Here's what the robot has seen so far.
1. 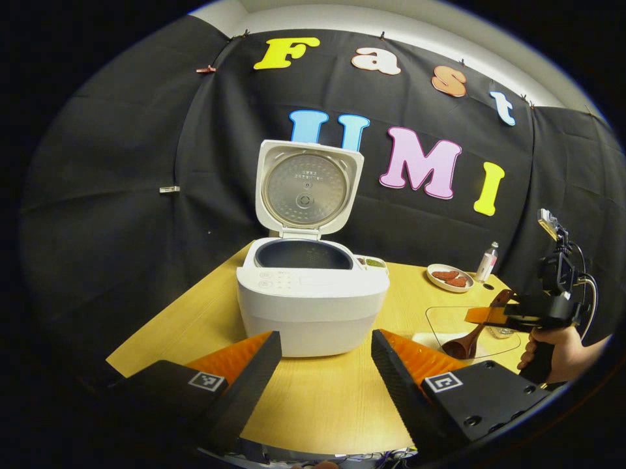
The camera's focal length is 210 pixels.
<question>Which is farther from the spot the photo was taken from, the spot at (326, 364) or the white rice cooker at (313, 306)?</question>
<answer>The spot at (326, 364).</answer>
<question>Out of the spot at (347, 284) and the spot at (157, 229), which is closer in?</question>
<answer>The spot at (347, 284).</answer>
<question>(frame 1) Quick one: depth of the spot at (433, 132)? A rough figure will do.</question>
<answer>Approximately 69cm.</answer>
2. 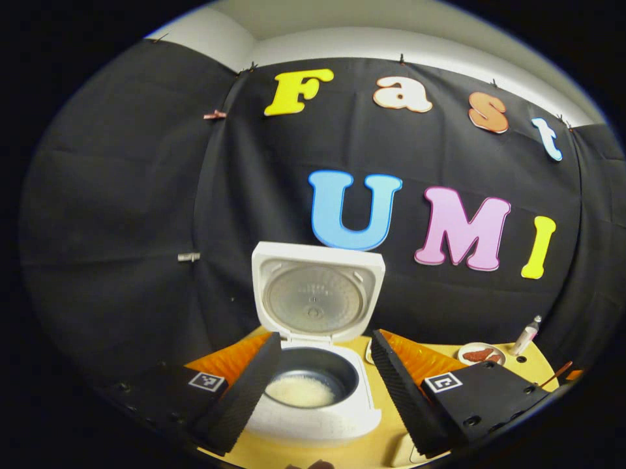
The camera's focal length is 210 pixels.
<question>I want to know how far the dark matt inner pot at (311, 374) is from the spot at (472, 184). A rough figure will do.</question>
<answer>Approximately 84cm.</answer>
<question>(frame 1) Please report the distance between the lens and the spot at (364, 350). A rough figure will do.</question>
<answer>Approximately 34cm.</answer>
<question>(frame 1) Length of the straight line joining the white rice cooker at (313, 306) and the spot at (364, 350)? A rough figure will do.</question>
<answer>Approximately 20cm.</answer>
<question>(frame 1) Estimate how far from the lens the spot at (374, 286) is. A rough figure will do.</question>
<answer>Approximately 27cm.</answer>
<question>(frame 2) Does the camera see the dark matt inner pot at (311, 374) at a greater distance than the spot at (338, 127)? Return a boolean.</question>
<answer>False</answer>
